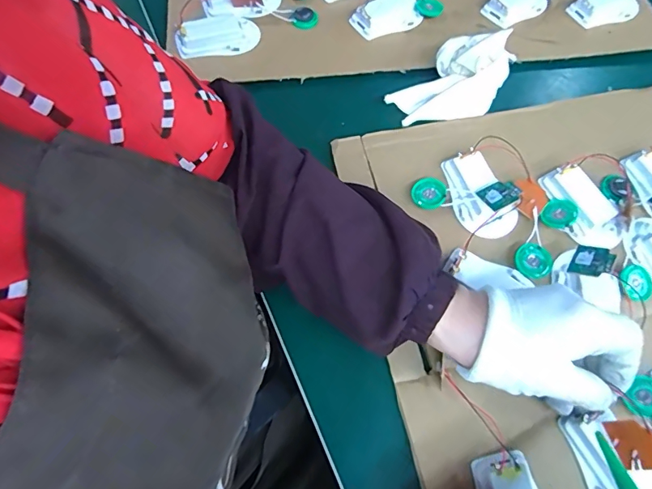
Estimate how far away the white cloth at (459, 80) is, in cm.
42.5
